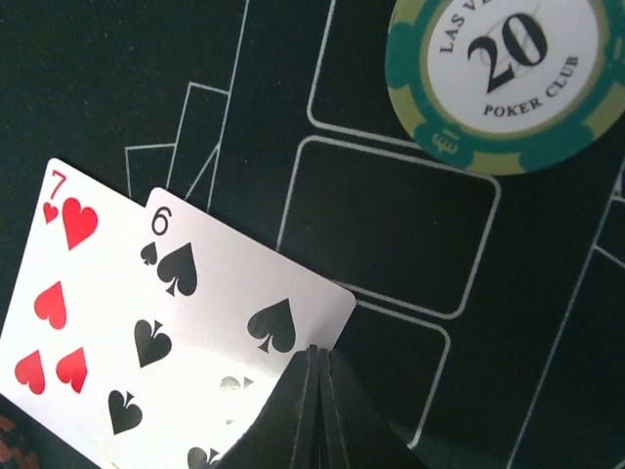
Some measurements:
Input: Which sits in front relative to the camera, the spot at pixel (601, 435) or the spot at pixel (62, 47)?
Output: The spot at pixel (601, 435).
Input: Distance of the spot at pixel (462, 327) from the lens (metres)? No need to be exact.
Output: About 0.09 m.
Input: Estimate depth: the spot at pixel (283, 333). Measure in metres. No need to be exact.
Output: About 0.10 m.
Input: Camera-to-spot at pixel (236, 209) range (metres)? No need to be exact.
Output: About 0.10 m.
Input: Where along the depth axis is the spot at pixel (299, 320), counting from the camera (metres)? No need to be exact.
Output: About 0.10 m.
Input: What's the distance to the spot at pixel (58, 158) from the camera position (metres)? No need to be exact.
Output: About 0.11 m.
